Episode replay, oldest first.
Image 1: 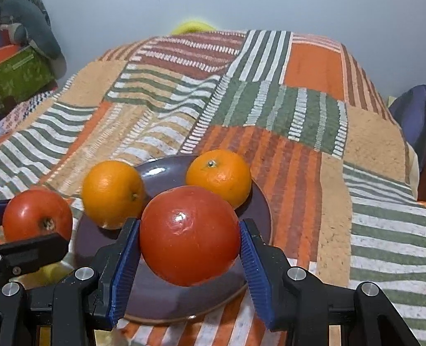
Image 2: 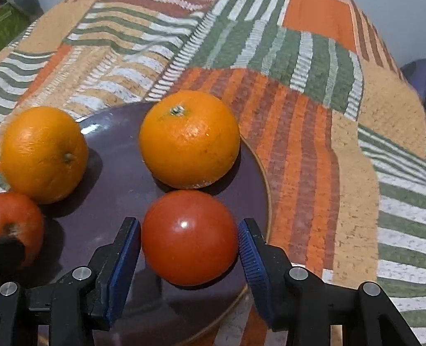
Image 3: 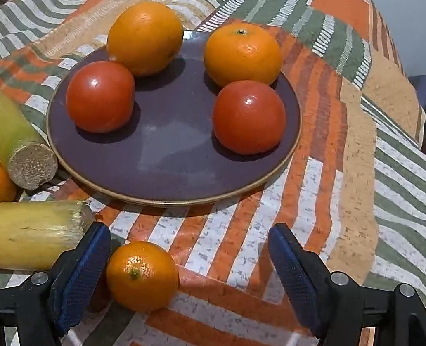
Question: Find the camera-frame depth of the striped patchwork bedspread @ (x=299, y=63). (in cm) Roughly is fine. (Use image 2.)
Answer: ~25 cm

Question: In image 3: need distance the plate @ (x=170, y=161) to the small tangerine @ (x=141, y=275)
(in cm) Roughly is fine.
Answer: ~8 cm

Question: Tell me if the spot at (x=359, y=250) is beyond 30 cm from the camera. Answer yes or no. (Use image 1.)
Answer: no

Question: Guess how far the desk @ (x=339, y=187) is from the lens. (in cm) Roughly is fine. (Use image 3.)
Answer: ~17 cm

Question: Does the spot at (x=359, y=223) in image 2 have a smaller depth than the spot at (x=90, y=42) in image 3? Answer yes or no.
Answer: yes

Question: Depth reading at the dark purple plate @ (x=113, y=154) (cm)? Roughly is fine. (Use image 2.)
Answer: ~18 cm

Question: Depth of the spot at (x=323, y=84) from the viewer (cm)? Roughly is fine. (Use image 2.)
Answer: ~25 cm

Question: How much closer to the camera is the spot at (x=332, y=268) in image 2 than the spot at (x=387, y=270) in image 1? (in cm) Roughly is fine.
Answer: 6 cm

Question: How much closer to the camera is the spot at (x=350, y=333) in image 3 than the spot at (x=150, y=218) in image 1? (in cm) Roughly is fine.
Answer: 6 cm

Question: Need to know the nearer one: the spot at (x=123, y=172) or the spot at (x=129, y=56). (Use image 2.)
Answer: the spot at (x=123, y=172)

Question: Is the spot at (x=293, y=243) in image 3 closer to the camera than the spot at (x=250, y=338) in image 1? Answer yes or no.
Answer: yes

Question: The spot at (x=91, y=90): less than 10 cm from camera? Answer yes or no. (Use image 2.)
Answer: no

